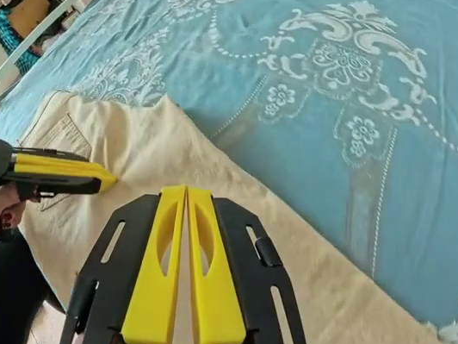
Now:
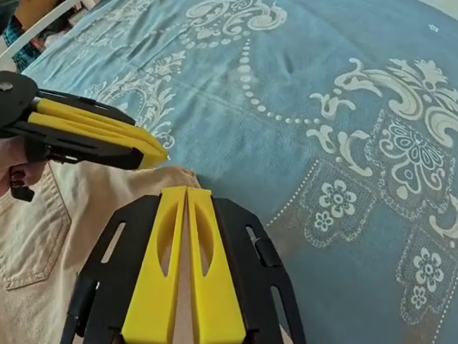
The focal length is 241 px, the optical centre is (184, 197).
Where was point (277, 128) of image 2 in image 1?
[236, 62]
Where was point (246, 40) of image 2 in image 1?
[214, 11]
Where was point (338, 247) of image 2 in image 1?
[284, 122]
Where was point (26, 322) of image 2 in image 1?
[58, 229]
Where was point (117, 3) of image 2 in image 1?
out of view
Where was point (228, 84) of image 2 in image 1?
[201, 42]
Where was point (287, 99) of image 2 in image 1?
[243, 44]
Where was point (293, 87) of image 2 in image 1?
[248, 35]
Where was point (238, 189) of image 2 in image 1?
[211, 103]
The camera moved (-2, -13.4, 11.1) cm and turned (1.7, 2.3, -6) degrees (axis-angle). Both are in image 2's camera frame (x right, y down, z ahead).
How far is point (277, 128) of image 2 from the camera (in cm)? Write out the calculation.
Match in image 1: (236, 62)
Lens distortion: too large to triangulate
Depth ~ 30.2 cm
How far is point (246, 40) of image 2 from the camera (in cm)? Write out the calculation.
Match in image 1: (214, 11)
Lens distortion: too large to triangulate
Depth ~ 40.6 cm
